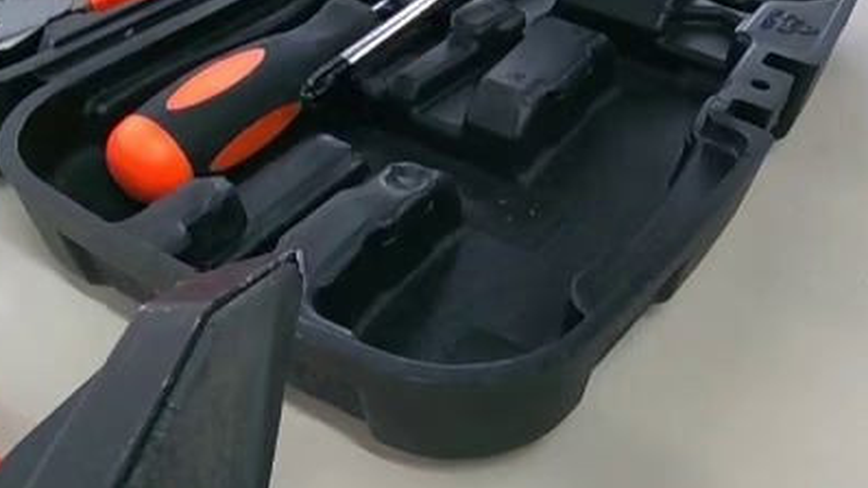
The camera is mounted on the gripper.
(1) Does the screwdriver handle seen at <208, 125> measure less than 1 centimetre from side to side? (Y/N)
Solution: N.
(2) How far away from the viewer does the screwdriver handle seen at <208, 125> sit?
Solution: 196 millimetres.
